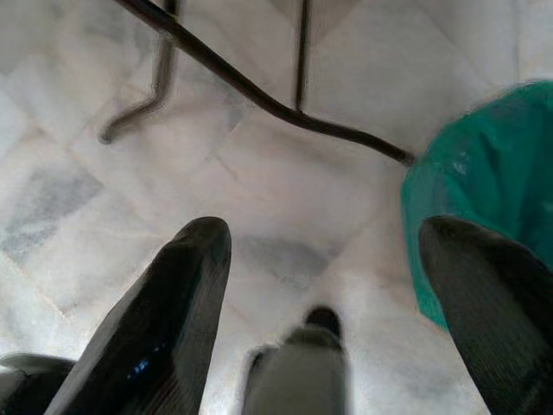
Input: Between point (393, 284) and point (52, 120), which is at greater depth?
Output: Point (52, 120), I'd say.
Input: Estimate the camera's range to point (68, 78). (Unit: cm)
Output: Estimated at 84.7 centimeters.
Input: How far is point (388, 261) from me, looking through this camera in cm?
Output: It's 62.2 centimeters away.
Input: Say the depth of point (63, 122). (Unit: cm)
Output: 81.4 centimeters, roughly.
